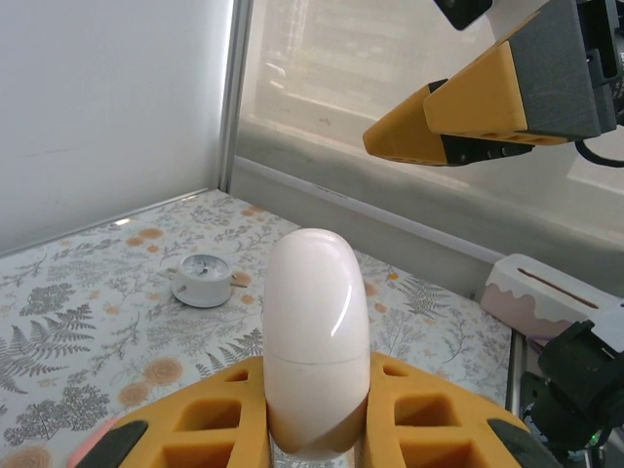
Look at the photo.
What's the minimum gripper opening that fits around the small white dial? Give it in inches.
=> 3.3 inches
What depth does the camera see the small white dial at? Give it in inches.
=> 21.3 inches
